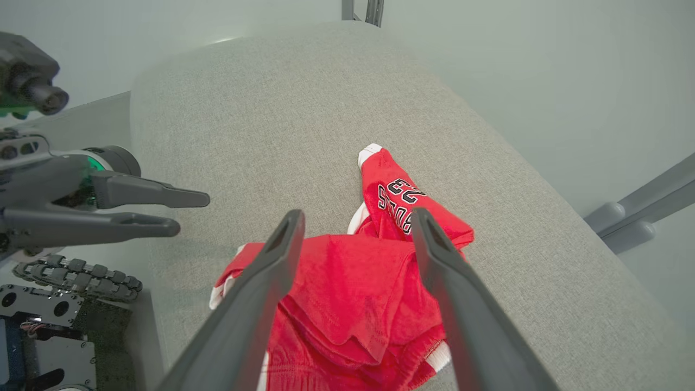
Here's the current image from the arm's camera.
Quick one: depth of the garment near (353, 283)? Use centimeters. 19.9 centimeters
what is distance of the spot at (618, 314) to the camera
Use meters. 0.256 meters
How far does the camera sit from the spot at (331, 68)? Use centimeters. 44.1 centimeters
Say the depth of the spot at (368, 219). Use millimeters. 279 millimeters
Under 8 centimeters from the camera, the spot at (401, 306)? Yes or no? no
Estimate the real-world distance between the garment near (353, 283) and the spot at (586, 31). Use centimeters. 60.8 centimeters
